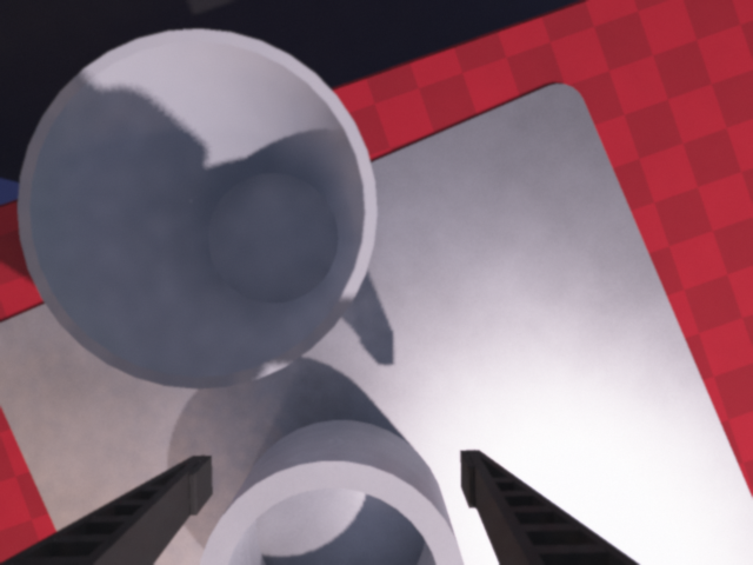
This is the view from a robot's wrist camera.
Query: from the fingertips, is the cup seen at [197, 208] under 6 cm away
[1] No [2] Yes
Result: 1
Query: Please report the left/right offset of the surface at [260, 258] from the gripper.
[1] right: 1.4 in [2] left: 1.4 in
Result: 2
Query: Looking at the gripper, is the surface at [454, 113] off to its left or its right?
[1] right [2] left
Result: 1
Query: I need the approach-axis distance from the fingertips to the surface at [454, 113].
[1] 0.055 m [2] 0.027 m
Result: 1
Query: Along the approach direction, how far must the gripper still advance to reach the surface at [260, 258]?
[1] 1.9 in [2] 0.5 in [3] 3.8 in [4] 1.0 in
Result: 1
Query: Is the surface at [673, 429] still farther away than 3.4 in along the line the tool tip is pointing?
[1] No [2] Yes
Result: 1
